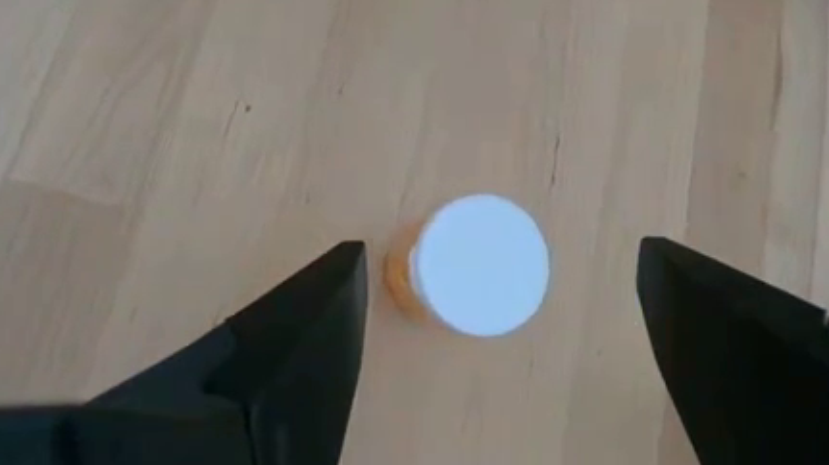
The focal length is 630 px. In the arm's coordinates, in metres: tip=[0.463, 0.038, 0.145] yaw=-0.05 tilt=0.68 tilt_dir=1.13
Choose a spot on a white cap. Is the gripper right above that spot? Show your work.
White cap: at (479, 266)
Where the gripper would land: (363, 306)
Error right in the picture ≈ 0.027 m
Error up in the picture ≈ 0.010 m
Picture right, in the arm's axes = (cos(yaw), sin(yaw)) = (cos(-0.05), sin(-0.05)) = (0.999, -0.050)
Picture up, in the arm's axes = (-sin(yaw), cos(yaw)) = (0.050, 0.999)
Move = error right * picture right + error up * picture up = 0.027 * (0.999, -0.050) + 0.010 * (0.050, 0.999) = (0.027, 0.009) m
Target = tip + move = (0.463, 0.038) + (0.027, 0.009) = (0.490, 0.047) m
Distance to move = sqrt(0.027^2 + 0.009^2) = 0.028 m
Lined up (within 0.02 m)? 0.028 >= 0.02, so no
